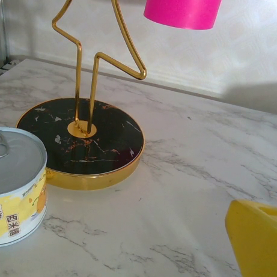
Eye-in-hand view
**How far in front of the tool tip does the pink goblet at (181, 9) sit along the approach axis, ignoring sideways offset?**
Approx. 214 mm.

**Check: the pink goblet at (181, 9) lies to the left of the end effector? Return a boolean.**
False

